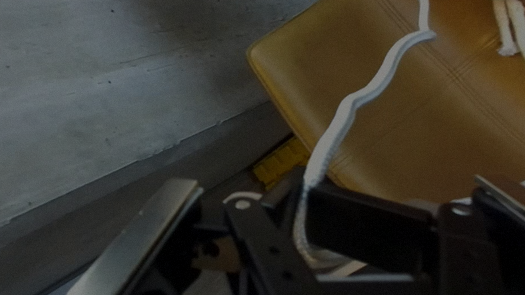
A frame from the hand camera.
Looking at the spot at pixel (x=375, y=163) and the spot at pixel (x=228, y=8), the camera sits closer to the spot at pixel (x=375, y=163).
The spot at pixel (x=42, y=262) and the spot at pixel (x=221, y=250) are 605 mm apart.
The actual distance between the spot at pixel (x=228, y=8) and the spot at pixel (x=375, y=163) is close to 500 mm.
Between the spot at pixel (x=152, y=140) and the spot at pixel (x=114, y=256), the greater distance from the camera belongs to the spot at pixel (x=152, y=140).
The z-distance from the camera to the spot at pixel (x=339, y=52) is 556 mm.
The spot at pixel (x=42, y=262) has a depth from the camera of 614 mm.
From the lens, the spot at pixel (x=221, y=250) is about 124 mm away.
